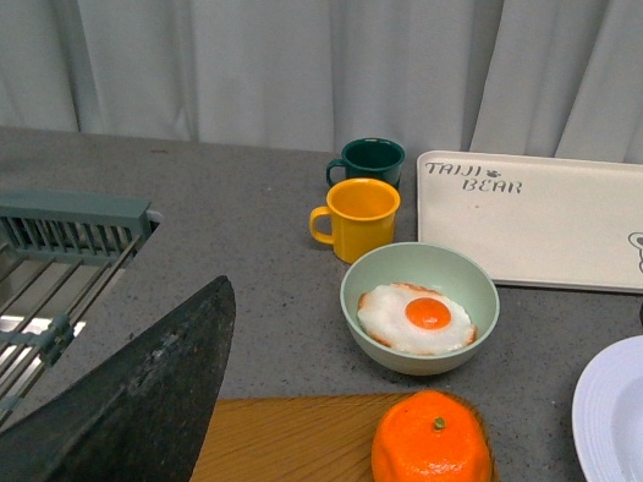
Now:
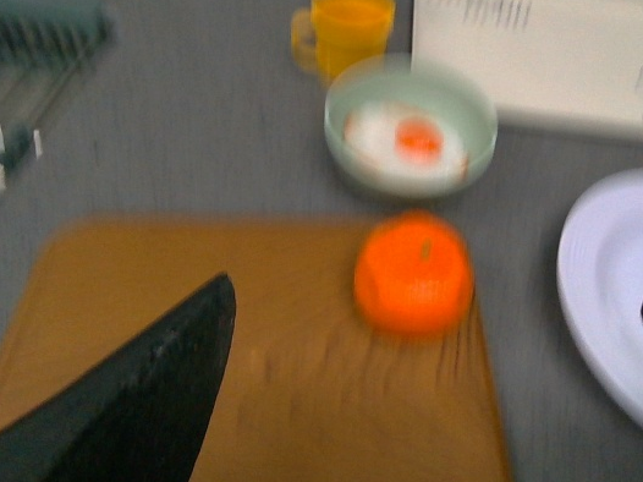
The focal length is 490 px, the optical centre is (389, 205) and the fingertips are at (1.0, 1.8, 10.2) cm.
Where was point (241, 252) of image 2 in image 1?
[261, 438]
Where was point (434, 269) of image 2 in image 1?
[449, 448]
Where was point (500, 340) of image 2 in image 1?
out of view
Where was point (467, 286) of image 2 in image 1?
[484, 459]
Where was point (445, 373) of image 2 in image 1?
out of view
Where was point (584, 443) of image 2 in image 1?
out of view
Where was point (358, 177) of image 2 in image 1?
[373, 357]
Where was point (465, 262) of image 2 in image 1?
[480, 434]
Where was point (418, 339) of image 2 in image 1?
out of view
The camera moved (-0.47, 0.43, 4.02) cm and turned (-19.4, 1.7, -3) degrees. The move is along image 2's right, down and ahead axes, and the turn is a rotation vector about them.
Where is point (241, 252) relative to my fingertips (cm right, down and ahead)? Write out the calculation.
Same point in image 1: (261, 438)
Lens distortion: small, but the shift is too small to rely on once the turn is undone
Depth ~ 34.5 cm
Right of the camera = (x - centre x) * depth / focal length = (241 - 389) * 34.5 / 490 = -10.4 cm
Down from the camera = (y - centre y) * depth / focal length = (252 - 205) * 34.5 / 490 = 3.3 cm
Offset = (right, down, depth) - fingertips = (-10.4, 3.3, 34.5) - (1.0, 1.8, 10.2) = (-11.4, 1.5, 24.3) cm
Between the fingers? no
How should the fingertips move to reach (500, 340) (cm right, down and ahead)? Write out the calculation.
Same point in image 1: out of view, so can't triangulate
Depth ~ 34.0 cm
Right of the camera = (x - centre x) * depth / focal length = (500 - 389) * 34.0 / 490 = 7.7 cm
Down from the camera = (y - centre y) * depth / focal length = (340 - 205) * 34.0 / 490 = 9.4 cm
Offset = (right, down, depth) - fingertips = (7.7, 9.4, 34.0) - (1.0, 1.8, 10.2) = (6.7, 7.6, 23.8) cm
Between the fingers? no
